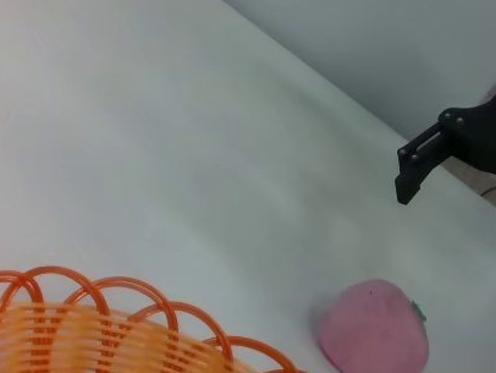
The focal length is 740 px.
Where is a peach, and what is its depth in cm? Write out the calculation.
Position in the image: (373, 334)
Endpoints: (334, 366), (418, 307)
Size in pixels = sqrt((418 - 334)**2 + (366 - 307)**2) = 103 px
Real size ~ 5.7 cm
Distance from the camera = focal length * real size / size in pixels = 740 * 5.7 / 103 = 41.0 cm
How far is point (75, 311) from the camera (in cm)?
28.6
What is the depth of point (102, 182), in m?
0.432
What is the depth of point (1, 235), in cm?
34.9
